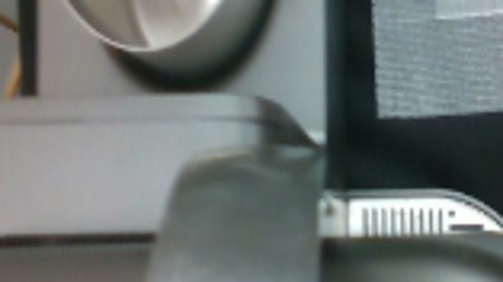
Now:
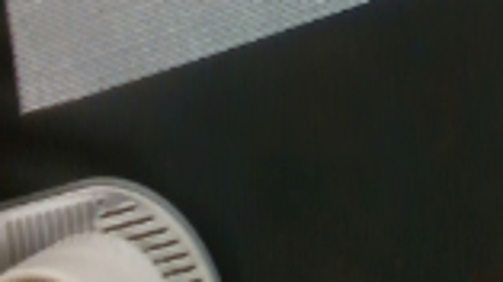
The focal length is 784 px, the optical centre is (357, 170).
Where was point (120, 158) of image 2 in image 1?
[457, 180]
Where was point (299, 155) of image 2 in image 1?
out of view
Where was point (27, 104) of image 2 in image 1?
[382, 110]
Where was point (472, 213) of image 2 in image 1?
out of view
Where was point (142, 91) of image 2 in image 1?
[485, 123]
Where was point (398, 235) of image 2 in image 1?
out of view
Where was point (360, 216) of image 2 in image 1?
out of view
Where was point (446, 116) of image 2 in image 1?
out of view
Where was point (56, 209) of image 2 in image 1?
[407, 210]
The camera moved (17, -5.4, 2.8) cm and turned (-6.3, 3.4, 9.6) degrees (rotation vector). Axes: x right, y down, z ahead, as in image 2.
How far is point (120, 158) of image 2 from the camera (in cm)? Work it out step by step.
In image 1: (457, 180)
Lens distortion: small
Corrected for the turn = (457, 180) rotated by (6.3, -3.4, -9.6) degrees = (404, 81)
Shift in x = 404 - 120 = 284 px
Pixels from centre = 404 - 357 = 47 px
Depth = (focal length × move right - pixels from centre × move ahead) / shift = (784 × 17 - 47 × 2.8) / 284 = (13328 - 131.6) / 284 = 13196.4 / 284 = 46.5 cm
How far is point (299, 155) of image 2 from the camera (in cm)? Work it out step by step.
In image 1: out of view, so can't triangulate
Estimated depth ≈ 47.1 cm
